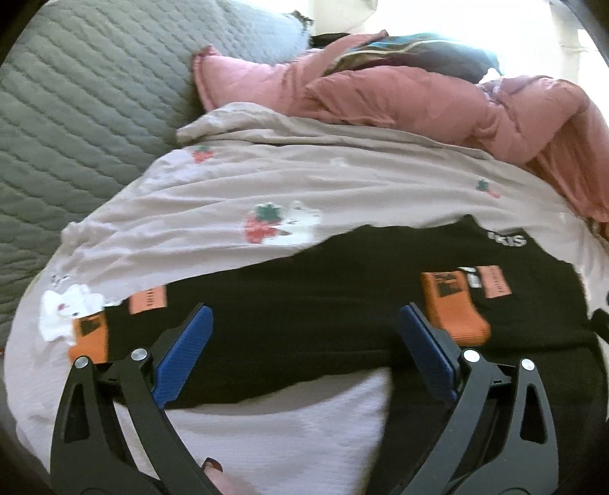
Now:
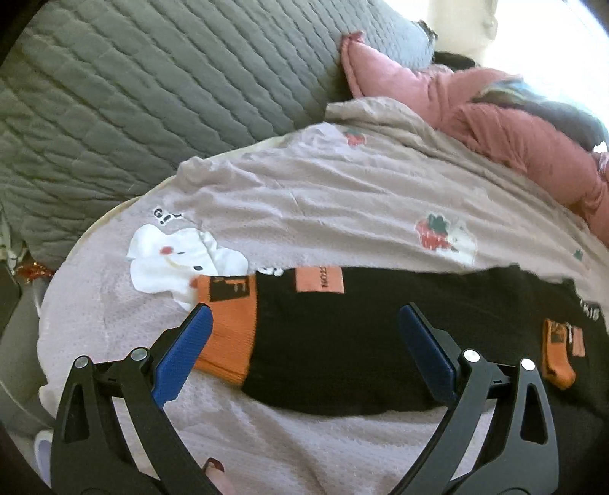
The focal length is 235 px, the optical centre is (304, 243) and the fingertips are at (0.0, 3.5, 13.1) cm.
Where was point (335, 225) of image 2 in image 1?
[163, 249]
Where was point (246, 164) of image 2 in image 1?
[105, 216]
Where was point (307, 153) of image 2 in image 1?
[149, 188]
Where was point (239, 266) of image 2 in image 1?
[100, 305]
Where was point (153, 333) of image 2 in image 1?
[58, 367]
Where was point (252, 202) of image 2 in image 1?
[108, 249]
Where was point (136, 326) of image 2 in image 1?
[49, 366]
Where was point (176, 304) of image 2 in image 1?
[66, 344]
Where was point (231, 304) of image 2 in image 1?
[93, 335]
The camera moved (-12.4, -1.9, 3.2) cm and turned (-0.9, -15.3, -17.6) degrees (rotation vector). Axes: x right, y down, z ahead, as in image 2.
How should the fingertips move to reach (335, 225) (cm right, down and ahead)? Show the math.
Same point in image 1: (163, 249)
Lens distortion: too large to triangulate
Estimated depth ~ 24.9 cm
Right of the camera = (x - centre x) * depth / focal length = (335 - 304) * 24.9 / 235 = 3.3 cm
Down from the camera = (y - centre y) * depth / focal length = (225 - 243) * 24.9 / 235 = -1.9 cm
From the fingertips = (right, down, depth) - fingertips = (3.3, -1.9, 24.9) - (0.0, 3.5, 13.1) = (3.3, -5.4, 11.8) cm
Is that point where the fingertips would close? no
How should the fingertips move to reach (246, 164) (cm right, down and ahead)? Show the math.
Same point in image 1: (105, 216)
Lens distortion: too large to triangulate
Estimated depth ~ 30.1 cm
Right of the camera ~ -7.8 cm
Down from the camera ~ -10.8 cm
From the fingertips = (right, down, depth) - fingertips = (-7.8, -10.8, 30.1) - (0.0, 3.5, 13.1) = (-7.8, -14.3, 17.0) cm
Is that point where the fingertips would close? no
